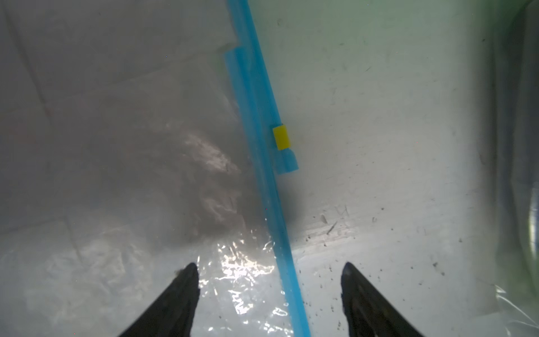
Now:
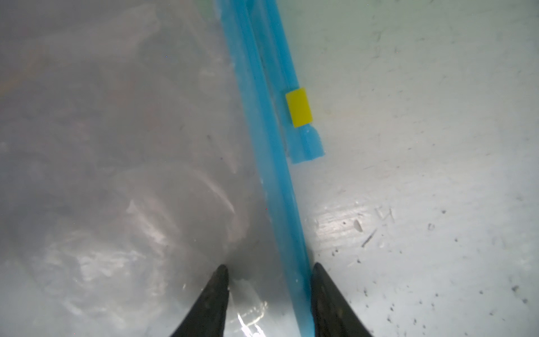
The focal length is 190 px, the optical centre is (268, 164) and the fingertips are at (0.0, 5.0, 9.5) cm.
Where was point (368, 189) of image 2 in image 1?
[330, 192]
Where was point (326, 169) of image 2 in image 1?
[300, 179]
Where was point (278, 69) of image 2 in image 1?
[268, 112]
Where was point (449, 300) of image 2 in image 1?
[390, 273]
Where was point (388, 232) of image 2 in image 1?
[344, 224]
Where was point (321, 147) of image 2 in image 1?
[296, 163]
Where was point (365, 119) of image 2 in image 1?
[326, 145]
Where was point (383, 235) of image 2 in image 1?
[341, 225]
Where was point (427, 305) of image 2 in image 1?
[374, 278]
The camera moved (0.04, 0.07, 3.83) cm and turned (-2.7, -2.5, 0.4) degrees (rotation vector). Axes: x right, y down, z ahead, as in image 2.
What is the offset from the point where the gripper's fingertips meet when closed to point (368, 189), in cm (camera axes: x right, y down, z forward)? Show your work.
In image 1: (330, 192)
Lens distortion: small
Without the rotation = (330, 192) rotated by (2.7, 2.5, -0.4) degrees = (339, 183)
Parallax in x = 339 - 368 = -29 px
Pixels from centre = 339 - 268 = 71 px
Depth = (focal length * move right - pixels from centre * move ahead) / parallax = (190 * 0.04 - 71 * 3.83) / (-29) = (7.6 - 271.93) / (-29) = -264.33 / (-29) = 9.1 cm
Right of the camera = (x - centre x) * depth / focal length = (368 - 268) * 9.1 / 190 = 4.8 cm
Down from the camera = (y - centre y) * depth / focal length = (189 - 164) * 9.1 / 190 = 1.2 cm
Offset = (right, down, depth) - fingertips = (4.8, 1.2, 9.1) - (0.0, 5.0, 9.5) = (4.8, -3.8, -0.4) cm
Between the fingers? no
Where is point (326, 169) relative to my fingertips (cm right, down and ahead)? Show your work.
In image 1: (300, 179)
Lens distortion: small
Without the rotation = (300, 179) rotated by (2.7, 2.5, -0.4) degrees = (309, 170)
Parallax in x = 309 - 326 = -17 px
Pixels from centre = 309 - 268 = 41 px
Depth = (focal length * move right - pixels from centre * move ahead) / parallax = (190 * 0.04 - 41 * 3.83) / (-17) = (7.6 - 157.03) / (-17) = -149.43 / (-17) = 8.8 cm
Right of the camera = (x - centre x) * depth / focal length = (326 - 268) * 8.8 / 190 = 2.7 cm
Down from the camera = (y - centre y) * depth / focal length = (169 - 164) * 8.8 / 190 = 0.2 cm
Offset = (right, down, depth) - fingertips = (2.7, 0.2, 8.8) - (0.0, 5.0, 9.5) = (2.7, -4.8, -0.7) cm
Between the fingers? no
